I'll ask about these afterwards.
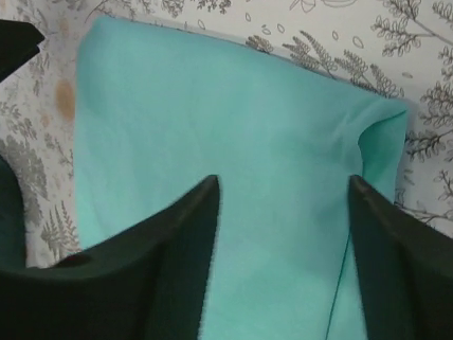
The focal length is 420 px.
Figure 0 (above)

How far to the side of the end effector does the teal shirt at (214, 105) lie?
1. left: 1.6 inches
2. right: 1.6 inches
1
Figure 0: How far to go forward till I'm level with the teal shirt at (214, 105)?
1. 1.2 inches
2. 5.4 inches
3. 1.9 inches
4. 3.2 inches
4
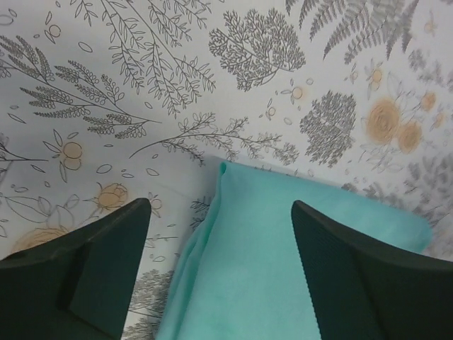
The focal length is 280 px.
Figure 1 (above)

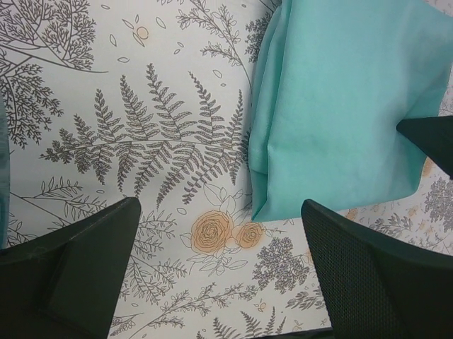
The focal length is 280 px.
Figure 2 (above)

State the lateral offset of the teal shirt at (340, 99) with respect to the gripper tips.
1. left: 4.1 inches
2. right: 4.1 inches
2
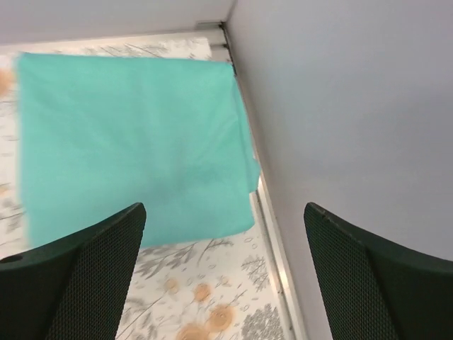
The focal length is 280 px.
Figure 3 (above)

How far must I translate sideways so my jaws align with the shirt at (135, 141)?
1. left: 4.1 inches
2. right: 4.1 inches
1
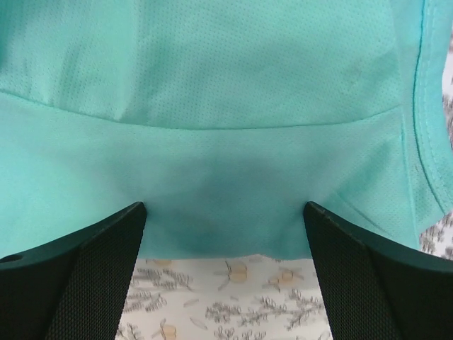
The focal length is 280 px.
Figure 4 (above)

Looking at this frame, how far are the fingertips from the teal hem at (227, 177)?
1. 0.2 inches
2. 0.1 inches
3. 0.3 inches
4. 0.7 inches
4
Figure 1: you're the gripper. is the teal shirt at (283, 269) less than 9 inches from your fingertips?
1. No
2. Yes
2
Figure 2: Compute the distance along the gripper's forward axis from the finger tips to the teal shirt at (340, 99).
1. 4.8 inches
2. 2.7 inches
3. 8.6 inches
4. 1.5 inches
1
